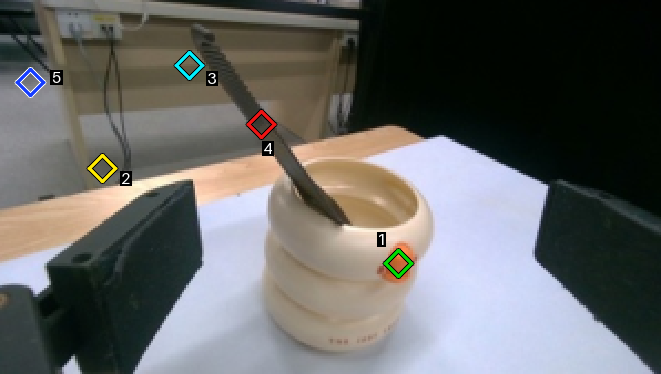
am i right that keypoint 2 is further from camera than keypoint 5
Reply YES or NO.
NO

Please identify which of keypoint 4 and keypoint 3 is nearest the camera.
keypoint 4

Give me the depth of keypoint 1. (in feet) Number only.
0.6

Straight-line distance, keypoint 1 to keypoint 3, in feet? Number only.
4.8

